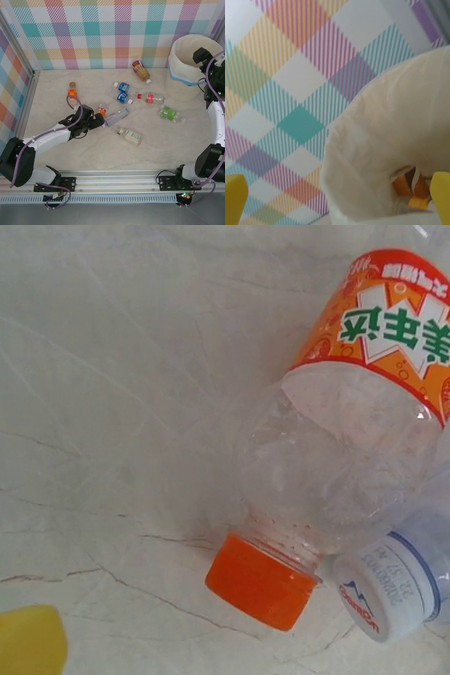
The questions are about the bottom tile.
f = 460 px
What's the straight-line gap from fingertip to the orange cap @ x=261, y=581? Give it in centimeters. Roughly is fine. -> My estimate: 3cm.
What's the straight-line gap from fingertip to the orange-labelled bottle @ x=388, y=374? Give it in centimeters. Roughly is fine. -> My estimate: 7cm.
